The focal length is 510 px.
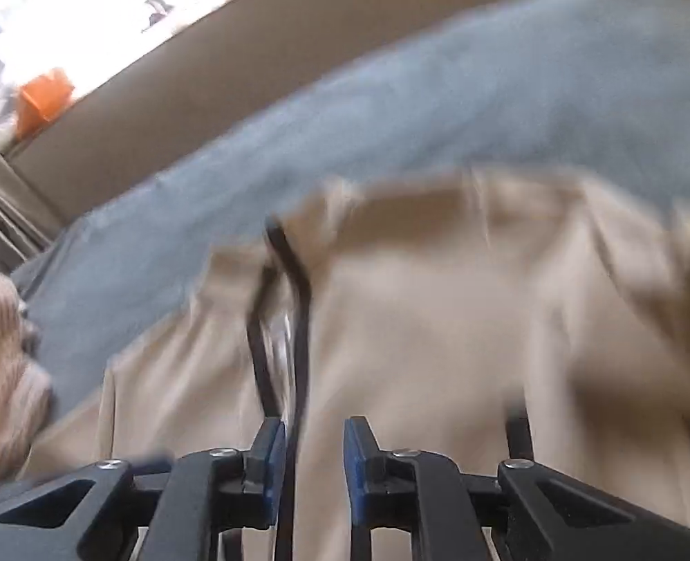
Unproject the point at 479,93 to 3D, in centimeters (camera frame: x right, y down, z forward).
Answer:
(16.4, -22.7, 58.2)

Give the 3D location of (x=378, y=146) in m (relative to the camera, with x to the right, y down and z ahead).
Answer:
(0.041, -0.159, 0.600)

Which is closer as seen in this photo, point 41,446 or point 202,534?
point 202,534

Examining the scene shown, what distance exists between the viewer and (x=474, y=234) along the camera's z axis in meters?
0.414

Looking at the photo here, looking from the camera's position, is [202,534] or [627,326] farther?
[627,326]

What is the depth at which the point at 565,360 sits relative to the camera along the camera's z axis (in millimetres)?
297

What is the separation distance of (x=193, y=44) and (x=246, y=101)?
0.237 metres

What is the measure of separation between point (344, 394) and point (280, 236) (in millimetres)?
173

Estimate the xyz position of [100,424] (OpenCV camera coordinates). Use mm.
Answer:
(-246, 143, 465)

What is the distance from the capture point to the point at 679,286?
262 mm

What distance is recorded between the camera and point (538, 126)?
1.608ft

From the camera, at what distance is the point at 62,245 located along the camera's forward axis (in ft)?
3.082

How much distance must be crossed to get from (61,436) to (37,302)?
44.2 cm

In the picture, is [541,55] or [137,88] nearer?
[541,55]

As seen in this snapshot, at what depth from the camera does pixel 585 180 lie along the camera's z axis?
403mm

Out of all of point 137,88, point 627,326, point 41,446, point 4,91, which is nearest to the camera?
point 627,326

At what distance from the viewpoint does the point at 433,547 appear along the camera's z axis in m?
0.064

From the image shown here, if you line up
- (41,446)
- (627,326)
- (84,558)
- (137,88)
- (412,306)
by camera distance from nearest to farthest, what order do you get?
(84,558)
(627,326)
(412,306)
(41,446)
(137,88)

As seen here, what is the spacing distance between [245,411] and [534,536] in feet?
1.174

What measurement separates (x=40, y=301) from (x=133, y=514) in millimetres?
889

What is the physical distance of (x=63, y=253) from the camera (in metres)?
0.908

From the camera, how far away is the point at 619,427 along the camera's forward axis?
0.255m

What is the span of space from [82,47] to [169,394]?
6.652 ft
